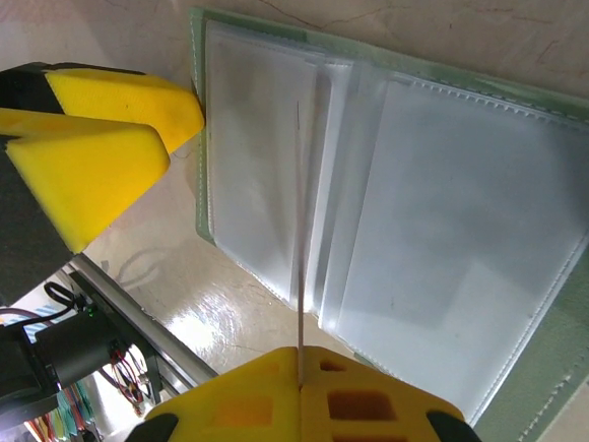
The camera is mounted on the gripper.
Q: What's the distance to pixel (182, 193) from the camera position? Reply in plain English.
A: Looks like 215 millimeters.
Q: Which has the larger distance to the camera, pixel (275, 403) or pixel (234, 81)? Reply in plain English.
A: Pixel (234, 81) is farther.
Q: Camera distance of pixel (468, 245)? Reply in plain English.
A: Depth: 98 millimeters.
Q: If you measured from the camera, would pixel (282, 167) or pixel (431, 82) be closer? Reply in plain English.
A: Pixel (431, 82) is closest.
